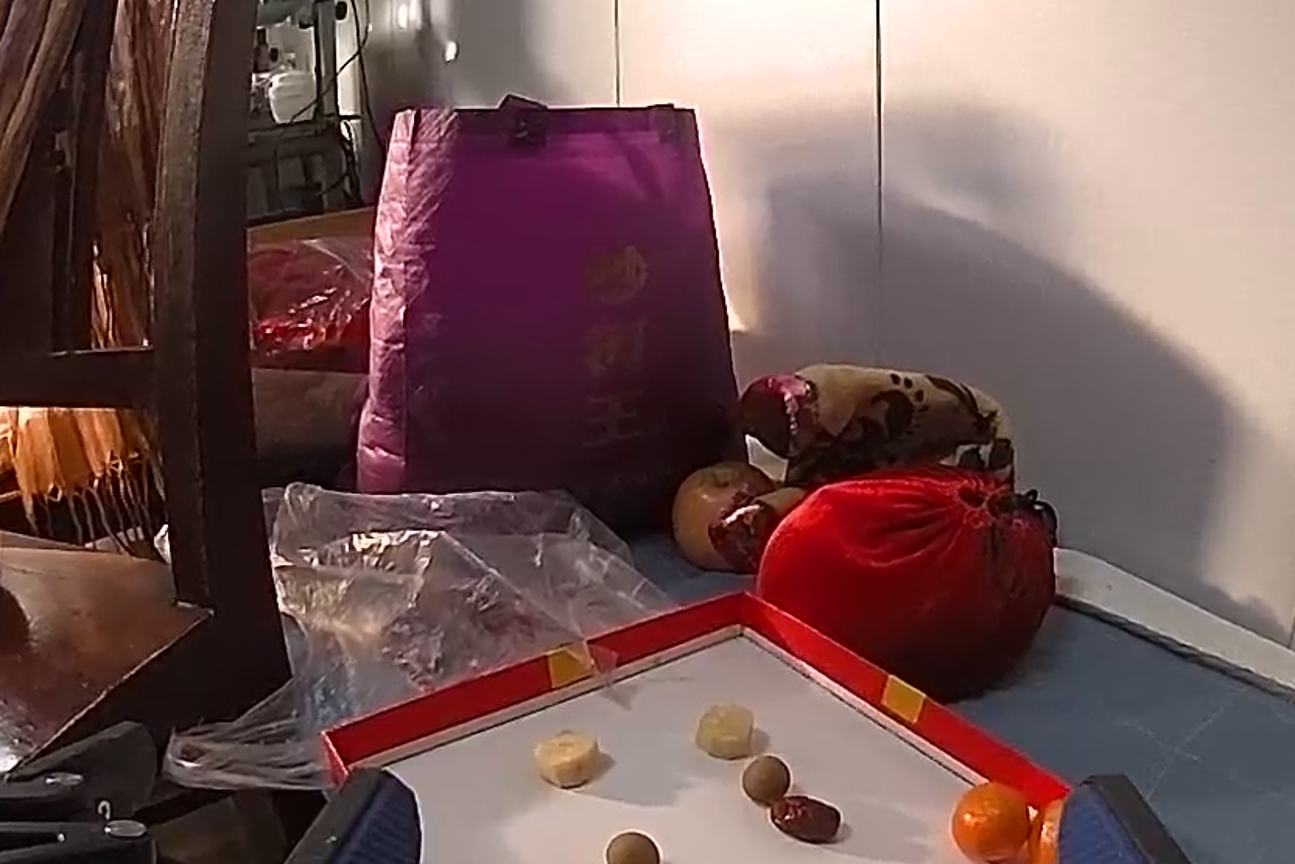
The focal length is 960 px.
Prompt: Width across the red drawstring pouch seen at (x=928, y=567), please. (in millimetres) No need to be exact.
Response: about 160 mm

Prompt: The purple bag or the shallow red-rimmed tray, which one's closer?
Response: the shallow red-rimmed tray

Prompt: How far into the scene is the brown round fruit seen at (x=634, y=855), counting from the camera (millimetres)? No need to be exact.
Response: about 366 mm

